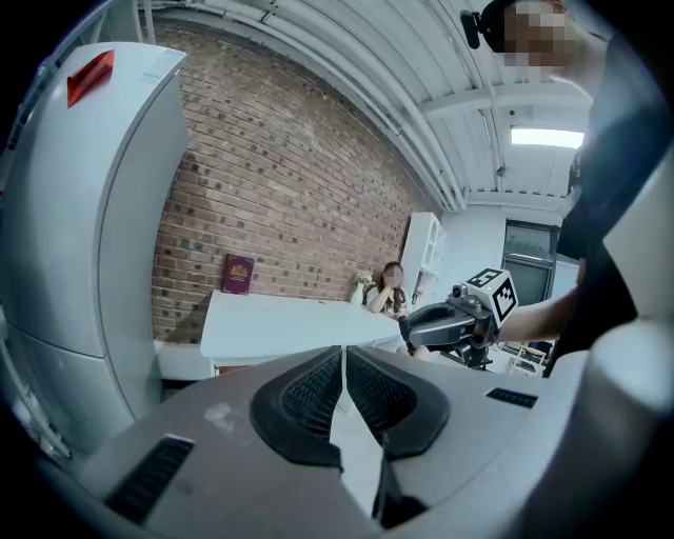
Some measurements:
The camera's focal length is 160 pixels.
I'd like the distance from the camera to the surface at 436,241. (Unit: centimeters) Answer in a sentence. Measured from the camera, the surface at 436,241 is 183.6 cm away.
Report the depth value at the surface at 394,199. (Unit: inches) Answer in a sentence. Seen from the camera, the surface at 394,199 lies at a depth of 65.8 in.
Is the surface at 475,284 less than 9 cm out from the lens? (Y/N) N
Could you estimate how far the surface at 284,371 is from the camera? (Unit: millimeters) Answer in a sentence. The surface at 284,371 lies at roughly 66 mm from the camera.
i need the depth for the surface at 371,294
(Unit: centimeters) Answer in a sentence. The camera sees the surface at 371,294 at a depth of 147.8 cm.
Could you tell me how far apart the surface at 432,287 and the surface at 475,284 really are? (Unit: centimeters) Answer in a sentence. The distance from the surface at 432,287 to the surface at 475,284 is 225.6 cm.
